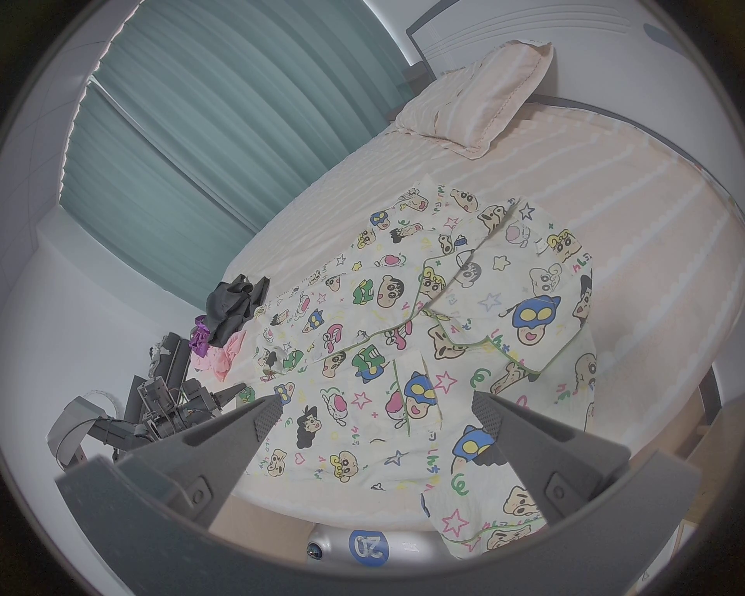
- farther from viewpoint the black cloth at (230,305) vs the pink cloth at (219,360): black cloth
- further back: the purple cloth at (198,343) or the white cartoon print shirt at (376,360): purple cloth
